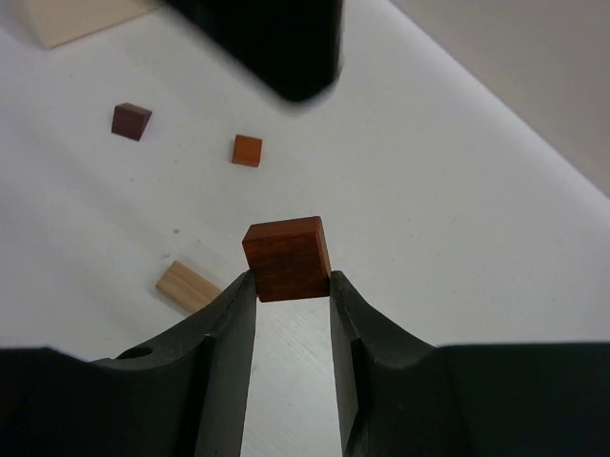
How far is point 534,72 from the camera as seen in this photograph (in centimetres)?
52.1

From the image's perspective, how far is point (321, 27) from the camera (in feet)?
0.22

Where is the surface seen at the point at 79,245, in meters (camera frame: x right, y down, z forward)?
(-0.212, 0.013, 0.347)

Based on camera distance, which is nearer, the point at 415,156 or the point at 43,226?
the point at 43,226

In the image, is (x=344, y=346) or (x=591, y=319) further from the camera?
(x=591, y=319)

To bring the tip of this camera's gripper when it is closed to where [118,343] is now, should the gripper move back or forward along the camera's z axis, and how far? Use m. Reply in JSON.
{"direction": "forward", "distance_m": 0.182}

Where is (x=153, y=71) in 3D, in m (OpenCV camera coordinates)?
(-0.175, -0.182, 0.426)

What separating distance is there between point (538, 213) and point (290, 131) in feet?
1.20

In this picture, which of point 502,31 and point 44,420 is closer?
point 44,420

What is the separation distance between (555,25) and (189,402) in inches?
23.52

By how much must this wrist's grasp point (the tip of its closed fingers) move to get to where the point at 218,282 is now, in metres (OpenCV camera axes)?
(-0.082, 0.031, 0.224)

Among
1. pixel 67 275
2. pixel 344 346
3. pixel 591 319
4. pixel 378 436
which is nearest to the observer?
pixel 378 436

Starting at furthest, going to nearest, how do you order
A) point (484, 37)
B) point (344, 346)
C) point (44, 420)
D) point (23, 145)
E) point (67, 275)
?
point (484, 37), point (23, 145), point (67, 275), point (344, 346), point (44, 420)

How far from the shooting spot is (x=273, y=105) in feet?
1.50

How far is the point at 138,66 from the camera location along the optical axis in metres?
0.42

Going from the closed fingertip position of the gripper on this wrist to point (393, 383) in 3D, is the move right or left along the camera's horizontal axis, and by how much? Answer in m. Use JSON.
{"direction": "right", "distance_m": 0.016}

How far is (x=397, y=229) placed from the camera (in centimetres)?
45.2

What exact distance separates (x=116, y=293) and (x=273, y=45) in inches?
13.16

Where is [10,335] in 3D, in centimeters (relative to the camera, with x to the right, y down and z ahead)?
(-24.8, 8.7, 31.1)

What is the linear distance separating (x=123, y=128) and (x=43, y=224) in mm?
122

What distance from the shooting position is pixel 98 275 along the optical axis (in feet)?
1.13

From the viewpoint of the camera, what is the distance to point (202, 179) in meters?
0.40

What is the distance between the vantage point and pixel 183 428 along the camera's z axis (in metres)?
0.06

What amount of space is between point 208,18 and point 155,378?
60 millimetres

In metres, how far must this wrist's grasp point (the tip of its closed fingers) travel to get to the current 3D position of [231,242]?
0.25

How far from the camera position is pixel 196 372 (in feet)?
0.23

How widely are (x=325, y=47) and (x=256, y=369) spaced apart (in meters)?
0.34
